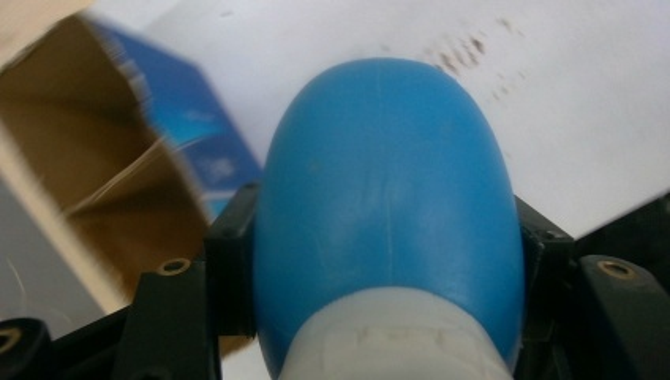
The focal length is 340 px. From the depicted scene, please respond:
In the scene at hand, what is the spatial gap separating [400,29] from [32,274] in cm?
54.1

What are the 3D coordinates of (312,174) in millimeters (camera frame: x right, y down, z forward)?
(-5, -3, 75)

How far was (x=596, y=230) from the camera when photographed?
37.1cm

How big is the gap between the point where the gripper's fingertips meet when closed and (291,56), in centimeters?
29.4

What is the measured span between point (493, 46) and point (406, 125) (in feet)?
1.085

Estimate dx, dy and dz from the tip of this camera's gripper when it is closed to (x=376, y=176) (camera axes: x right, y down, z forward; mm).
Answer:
(-1, -10, -41)

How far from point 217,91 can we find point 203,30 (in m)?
0.063

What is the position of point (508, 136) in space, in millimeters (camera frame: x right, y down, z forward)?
(182, -56, 359)

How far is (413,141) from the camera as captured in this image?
0.075m

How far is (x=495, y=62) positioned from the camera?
34.7 centimetres

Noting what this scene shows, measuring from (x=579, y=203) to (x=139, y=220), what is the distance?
45.5 centimetres

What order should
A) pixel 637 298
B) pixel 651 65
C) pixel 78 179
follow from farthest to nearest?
pixel 651 65 > pixel 78 179 > pixel 637 298

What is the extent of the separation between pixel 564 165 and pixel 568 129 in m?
0.038

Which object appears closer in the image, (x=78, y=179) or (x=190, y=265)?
(x=190, y=265)

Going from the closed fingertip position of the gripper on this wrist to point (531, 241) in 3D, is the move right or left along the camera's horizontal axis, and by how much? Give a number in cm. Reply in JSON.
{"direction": "right", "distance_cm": 3.4}

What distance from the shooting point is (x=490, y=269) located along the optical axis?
0.227 ft

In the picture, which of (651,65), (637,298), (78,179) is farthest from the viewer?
(651,65)

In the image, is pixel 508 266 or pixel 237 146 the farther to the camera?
pixel 237 146

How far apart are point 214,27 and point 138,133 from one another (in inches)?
5.80

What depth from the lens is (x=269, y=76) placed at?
367 millimetres

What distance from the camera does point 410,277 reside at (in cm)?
6.5

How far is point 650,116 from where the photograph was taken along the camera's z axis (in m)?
0.345

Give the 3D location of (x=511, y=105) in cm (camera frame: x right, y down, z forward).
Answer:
(18.2, -8.8, 35.3)

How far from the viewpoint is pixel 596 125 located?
0.350m

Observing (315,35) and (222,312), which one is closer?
(222,312)

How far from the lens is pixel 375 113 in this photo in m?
0.079

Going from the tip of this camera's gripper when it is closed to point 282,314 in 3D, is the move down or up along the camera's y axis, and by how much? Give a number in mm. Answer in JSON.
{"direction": "down", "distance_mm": 18}
